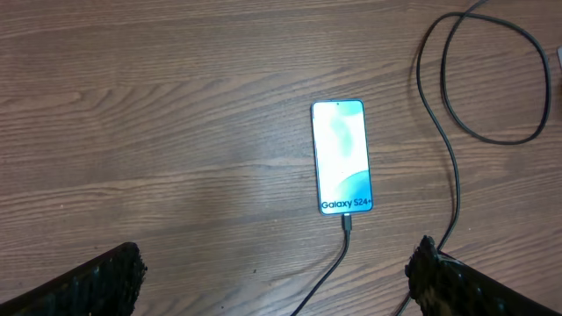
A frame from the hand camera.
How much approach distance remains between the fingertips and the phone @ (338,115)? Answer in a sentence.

The along-axis distance from the fingertips to the phone works out to 0.317 metres.

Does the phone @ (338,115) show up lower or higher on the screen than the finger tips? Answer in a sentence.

The phone @ (338,115) is higher in the 2D image.

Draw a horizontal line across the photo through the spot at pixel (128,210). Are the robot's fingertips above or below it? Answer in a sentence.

In the photo, the robot's fingertips are below the spot at pixel (128,210).

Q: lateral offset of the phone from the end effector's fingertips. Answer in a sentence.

The left-right offset of the phone with respect to the end effector is 0.080 metres right.

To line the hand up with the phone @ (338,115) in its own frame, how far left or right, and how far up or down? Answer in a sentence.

To center the phone @ (338,115) on the tool axis, the gripper moves 0.080 metres right and 0.050 metres down.

